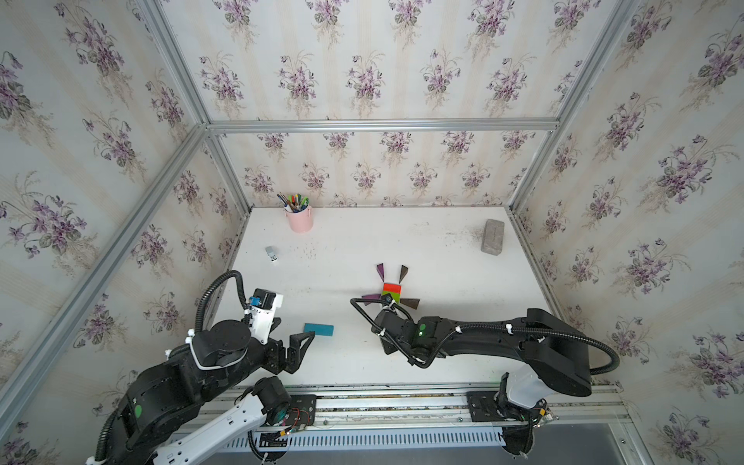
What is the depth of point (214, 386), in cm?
42.1
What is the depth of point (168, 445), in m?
0.522
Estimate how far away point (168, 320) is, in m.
0.800
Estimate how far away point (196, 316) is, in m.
0.390
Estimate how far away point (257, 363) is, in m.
0.486
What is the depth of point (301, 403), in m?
0.755
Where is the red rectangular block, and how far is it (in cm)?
(388, 287), 96.1 cm
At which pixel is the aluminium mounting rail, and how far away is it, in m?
(347, 406), 0.757 m
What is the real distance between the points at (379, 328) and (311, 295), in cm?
41.1
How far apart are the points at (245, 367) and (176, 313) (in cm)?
51.7
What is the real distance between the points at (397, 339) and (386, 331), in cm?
3.3
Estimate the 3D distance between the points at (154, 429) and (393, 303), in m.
0.505
